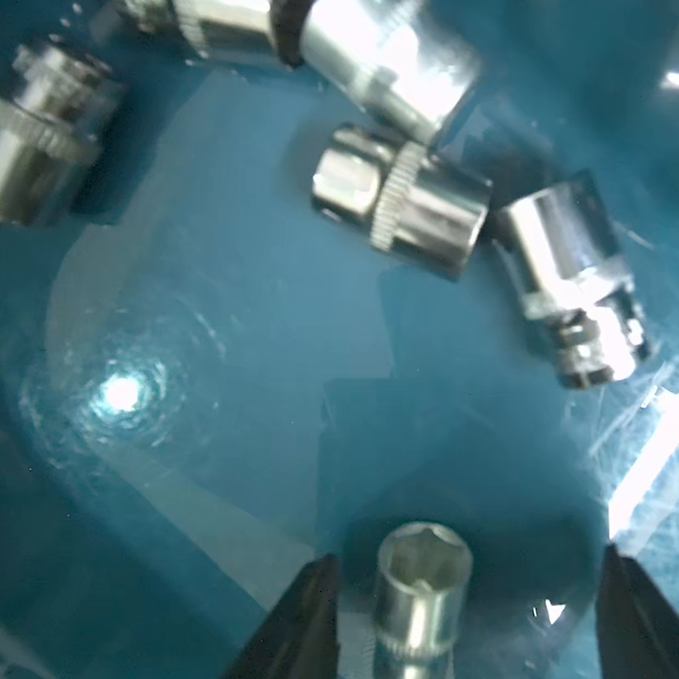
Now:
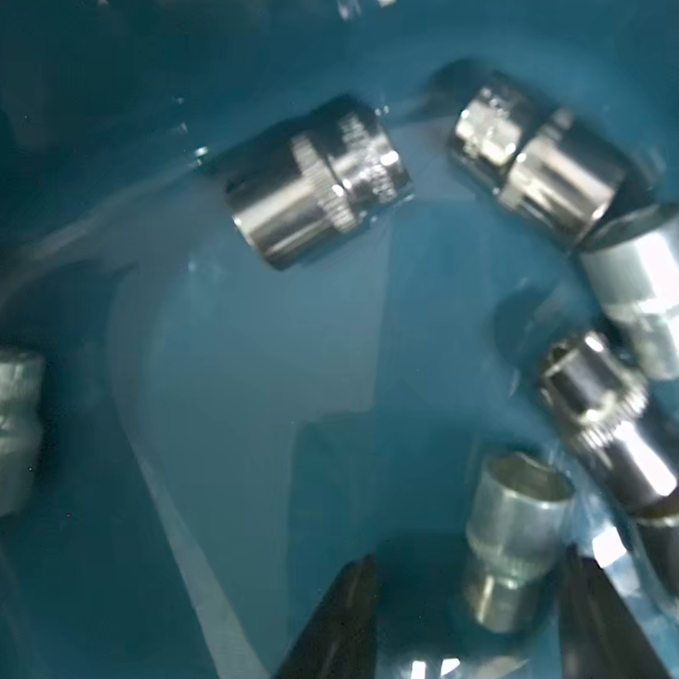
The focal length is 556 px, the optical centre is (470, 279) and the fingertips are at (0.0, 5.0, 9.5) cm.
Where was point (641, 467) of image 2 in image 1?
[446, 218]
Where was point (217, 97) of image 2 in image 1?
out of view
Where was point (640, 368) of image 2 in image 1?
[414, 140]
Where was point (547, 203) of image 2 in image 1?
[225, 22]
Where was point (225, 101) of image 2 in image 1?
out of view
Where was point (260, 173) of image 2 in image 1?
out of view
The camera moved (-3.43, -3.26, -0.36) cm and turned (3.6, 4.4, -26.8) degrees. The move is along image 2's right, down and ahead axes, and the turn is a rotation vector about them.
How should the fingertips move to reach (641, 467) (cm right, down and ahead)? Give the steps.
In image 1: (446, 218)
Lens distortion: small
Without the rotation = (446, 218) rotated by (-3.6, -4.4, 26.8) degrees = (427, 238)
Disparity in y = 238 - 467 = -229 px
Pixels from centre = 238 - 279 = -41 px
Depth = (focal length * move down - pixels from centre * move ahead) / disparity = (556 * (-3.26) - (-41) * (-0.36)) / (-229) = (-1812.56 - 14.76) / (-229) = -1827.32 / (-229) = 8.0 cm
Right of the camera ~ 2.4 cm
Down from the camera ~ 2.5 cm
Offset = (right, down, depth) - fingertips = (2.4, 2.5, 8.0) - (0.0, 5.0, 9.5) = (2.4, -2.5, -1.5) cm
If I closed now, would that point be between the fingertips? no
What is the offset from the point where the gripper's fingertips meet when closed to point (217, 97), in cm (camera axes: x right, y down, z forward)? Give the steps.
In image 1: out of view, so can't triangulate
Depth by eye ~ 8.0 cm
Right of the camera ~ -3.6 cm
Down from the camera ~ -2.4 cm
Offset = (right, down, depth) - fingertips = (-3.6, -2.4, 8.0) - (0.0, 5.0, 9.5) = (-3.6, -7.4, -1.5) cm
If I closed now, would that point be between the fingertips? no
